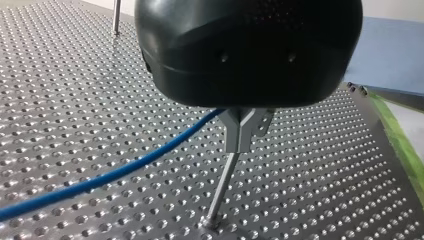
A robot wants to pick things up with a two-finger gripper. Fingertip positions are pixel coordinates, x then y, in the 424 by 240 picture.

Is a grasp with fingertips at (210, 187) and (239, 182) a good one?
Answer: Yes

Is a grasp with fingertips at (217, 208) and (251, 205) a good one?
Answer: No

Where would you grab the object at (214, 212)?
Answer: [[220, 172], [233, 194]]

